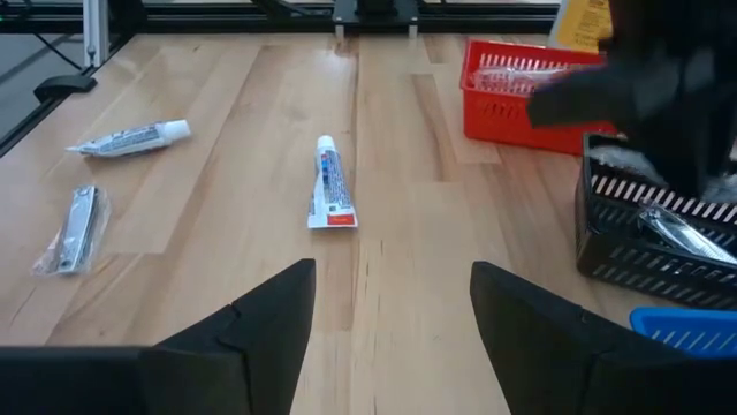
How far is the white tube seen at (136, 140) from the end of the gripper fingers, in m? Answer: Approximately 0.323 m.
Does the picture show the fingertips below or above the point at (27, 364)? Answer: Above.
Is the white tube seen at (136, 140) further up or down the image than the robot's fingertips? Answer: Up.
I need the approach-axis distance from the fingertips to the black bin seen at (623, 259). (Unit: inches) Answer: Approximately 4.5 in.
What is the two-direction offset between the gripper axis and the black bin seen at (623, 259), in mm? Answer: Right: 154 mm and down: 57 mm.
